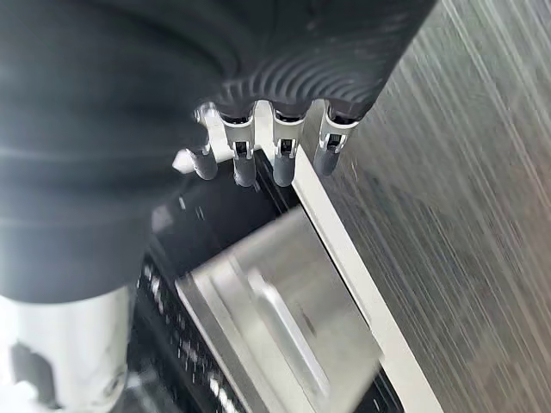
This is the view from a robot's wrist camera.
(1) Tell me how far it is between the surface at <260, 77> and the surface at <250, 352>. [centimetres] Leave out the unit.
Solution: 33.8
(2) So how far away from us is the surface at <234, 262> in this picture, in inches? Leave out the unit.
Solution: 14.5
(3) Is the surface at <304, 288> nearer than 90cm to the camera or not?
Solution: yes
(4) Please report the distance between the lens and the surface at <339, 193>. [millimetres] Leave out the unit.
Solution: 822
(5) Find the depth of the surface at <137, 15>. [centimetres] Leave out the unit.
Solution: 4.1
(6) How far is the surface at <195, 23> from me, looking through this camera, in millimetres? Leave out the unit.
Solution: 43
